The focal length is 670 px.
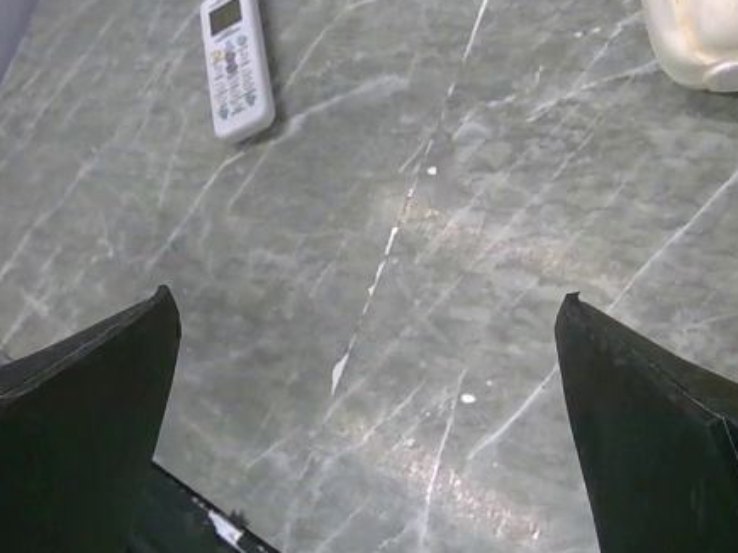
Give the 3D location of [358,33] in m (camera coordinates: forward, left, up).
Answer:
(0.473, 0.007, 0.176)

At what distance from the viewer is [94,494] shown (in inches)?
4.43

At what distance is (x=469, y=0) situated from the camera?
0.433m

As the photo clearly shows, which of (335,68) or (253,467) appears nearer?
(253,467)

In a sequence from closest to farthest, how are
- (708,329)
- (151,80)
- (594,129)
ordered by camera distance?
1. (708,329)
2. (594,129)
3. (151,80)

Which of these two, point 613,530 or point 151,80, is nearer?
point 613,530

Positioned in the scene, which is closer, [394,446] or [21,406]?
[21,406]

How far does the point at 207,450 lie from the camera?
1.522 feet

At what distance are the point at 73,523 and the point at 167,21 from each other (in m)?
0.555

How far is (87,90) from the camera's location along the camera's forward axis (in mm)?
611

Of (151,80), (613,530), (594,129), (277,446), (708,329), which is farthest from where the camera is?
(151,80)

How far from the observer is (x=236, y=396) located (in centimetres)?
46.1

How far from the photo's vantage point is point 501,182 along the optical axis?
398mm

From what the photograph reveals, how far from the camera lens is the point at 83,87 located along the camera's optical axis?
2.015 ft

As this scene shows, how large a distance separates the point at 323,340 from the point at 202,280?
11.7cm

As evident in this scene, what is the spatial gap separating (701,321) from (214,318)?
1.038 ft

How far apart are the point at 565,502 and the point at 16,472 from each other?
1.018ft

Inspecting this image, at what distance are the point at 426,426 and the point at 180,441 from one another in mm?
188

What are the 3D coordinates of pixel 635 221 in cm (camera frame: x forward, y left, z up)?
(35.6, -14.4, 3.0)

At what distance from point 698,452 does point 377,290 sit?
344mm

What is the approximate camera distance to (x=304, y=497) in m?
0.421

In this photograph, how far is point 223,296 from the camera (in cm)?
48.4

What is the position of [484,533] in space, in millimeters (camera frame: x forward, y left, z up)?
(364, -62, -137)
